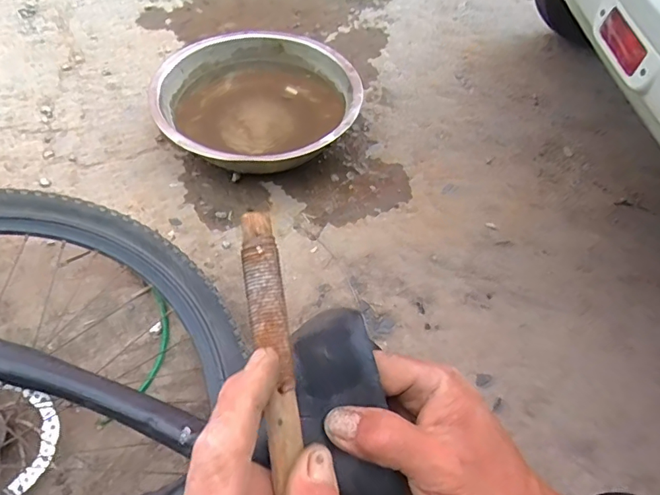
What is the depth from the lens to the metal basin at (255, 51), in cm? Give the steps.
Opposite edges: (148, 96), (363, 96)
Physical size across the line of sight ≈ 41.5 cm
Size in pixels = 363 − 148 = 215 px
Focal length ≈ 490 px
Distance = focal length × physical size / size in pixels = 490 × 41.5 / 215 = 94.6 cm
